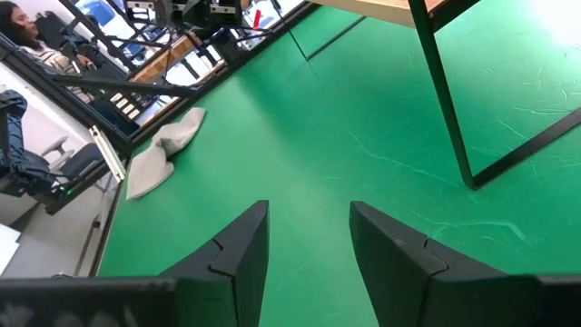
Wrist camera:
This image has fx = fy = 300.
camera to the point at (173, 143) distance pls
56.6cm.
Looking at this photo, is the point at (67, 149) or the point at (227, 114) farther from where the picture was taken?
The point at (67, 149).
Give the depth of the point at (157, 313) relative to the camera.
3.4cm.
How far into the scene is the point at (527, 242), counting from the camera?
18.3cm.
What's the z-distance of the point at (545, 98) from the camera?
24.0cm.
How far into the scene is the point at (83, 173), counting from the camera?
78.7cm.
